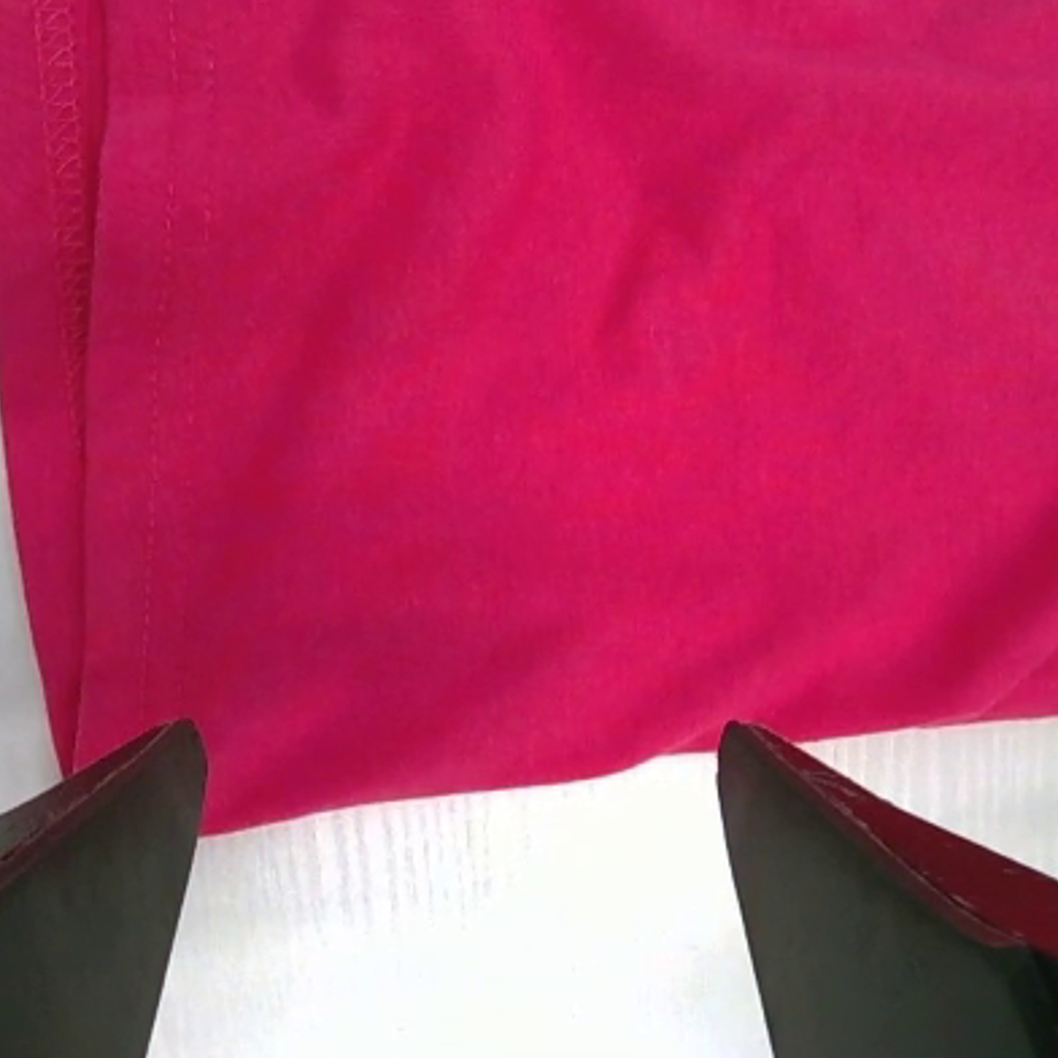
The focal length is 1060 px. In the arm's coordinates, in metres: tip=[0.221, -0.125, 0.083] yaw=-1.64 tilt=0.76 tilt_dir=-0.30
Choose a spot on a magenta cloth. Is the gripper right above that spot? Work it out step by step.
Magenta cloth: at (549, 371)
Going straight down, the gripper lands at: (386, 655)
Gap right in the image: about 0.034 m
Gap up in the image: about 0.057 m
Image right, in the arm's axes = (cos(yaw), sin(yaw)) = (cos(-1.64), sin(-1.64)) = (-0.069, -0.998)
Image up, in the arm's axes = (-sin(yaw), cos(yaw)) = (0.998, -0.069)
Move = gap right * image right + gap up * image up = 0.034 * (-0.069, -0.998) + 0.057 * (0.998, -0.069) = (0.055, -0.038) m
Goal = tip + move = (0.221, -0.125) + (0.055, -0.038) = (0.276, -0.163) m
Distance to move = sqrt(0.055^2 + (-0.038)^2) = 0.067 m
Lined up (within 0.02 m)? 0.067 >= 0.02, so no
